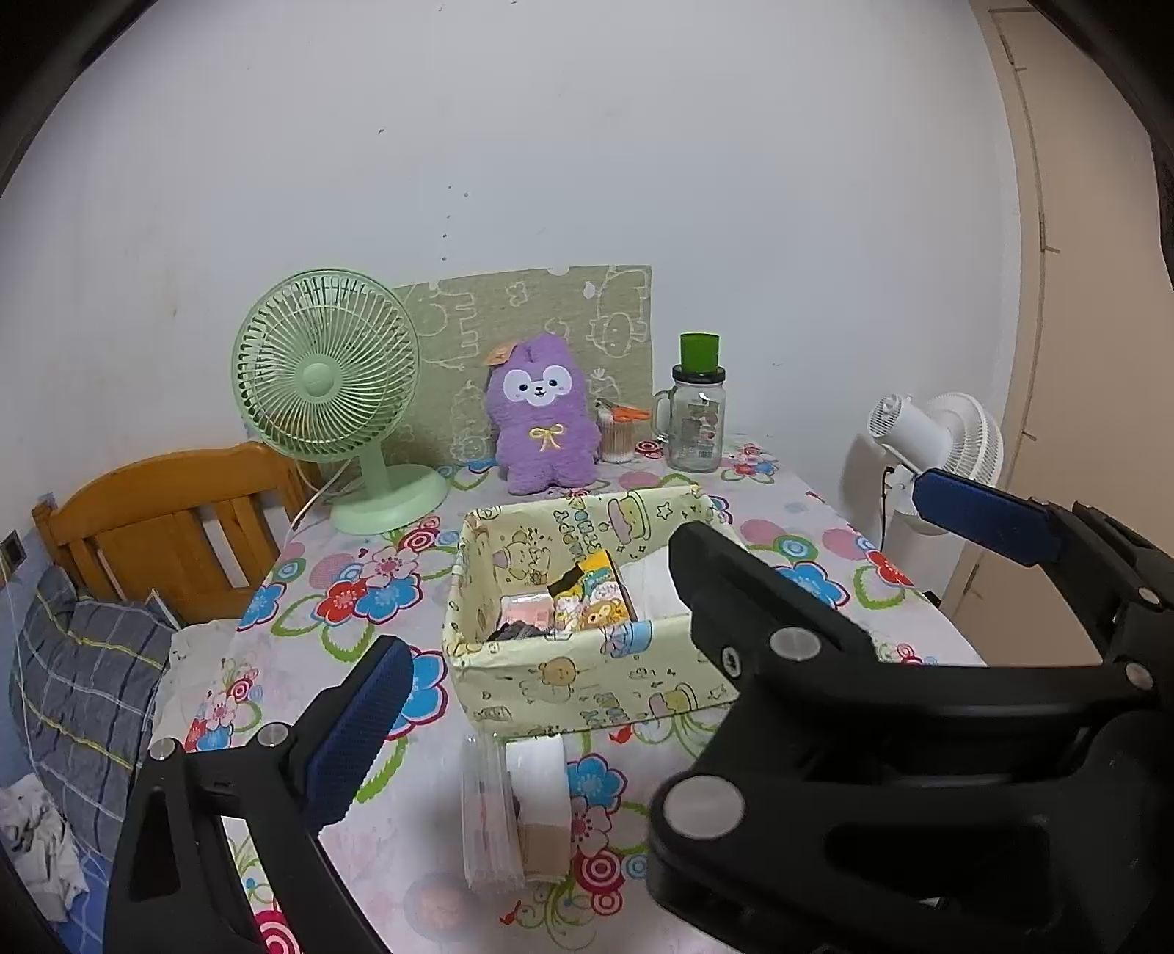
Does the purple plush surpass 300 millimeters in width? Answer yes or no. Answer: No.
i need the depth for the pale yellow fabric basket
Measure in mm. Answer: 248
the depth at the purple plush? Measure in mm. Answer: 568
